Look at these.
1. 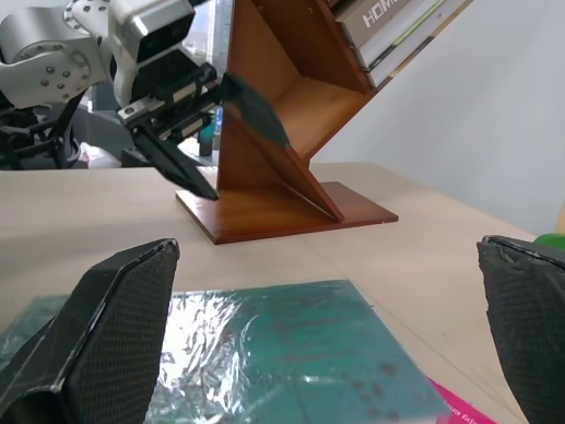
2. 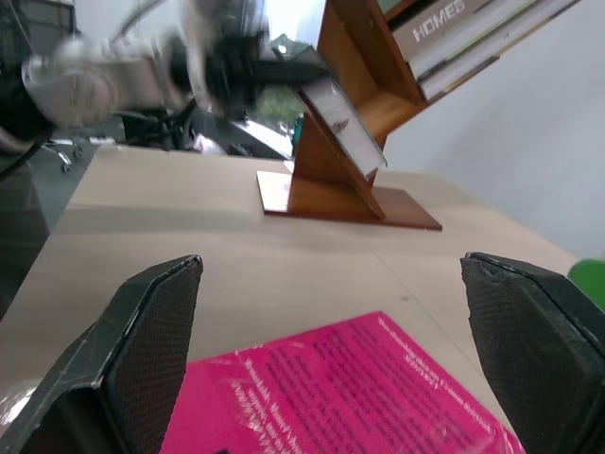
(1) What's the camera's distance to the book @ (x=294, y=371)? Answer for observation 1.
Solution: 230mm
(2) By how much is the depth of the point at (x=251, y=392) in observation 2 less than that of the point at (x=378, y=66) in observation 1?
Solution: 250mm
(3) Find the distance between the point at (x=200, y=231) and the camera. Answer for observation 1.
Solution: 507mm
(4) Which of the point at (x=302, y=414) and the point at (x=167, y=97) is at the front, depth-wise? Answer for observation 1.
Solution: the point at (x=302, y=414)
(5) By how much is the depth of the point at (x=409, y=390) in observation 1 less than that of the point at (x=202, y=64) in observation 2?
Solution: 77mm
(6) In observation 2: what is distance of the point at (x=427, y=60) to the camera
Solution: 430mm
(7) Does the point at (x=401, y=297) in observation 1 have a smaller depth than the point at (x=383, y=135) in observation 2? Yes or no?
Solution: yes
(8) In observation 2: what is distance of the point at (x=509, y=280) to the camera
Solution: 75mm
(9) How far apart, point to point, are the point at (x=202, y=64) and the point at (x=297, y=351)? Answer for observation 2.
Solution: 237mm
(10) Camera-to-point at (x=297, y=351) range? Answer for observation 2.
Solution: 267mm
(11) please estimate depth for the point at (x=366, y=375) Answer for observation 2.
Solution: 259mm
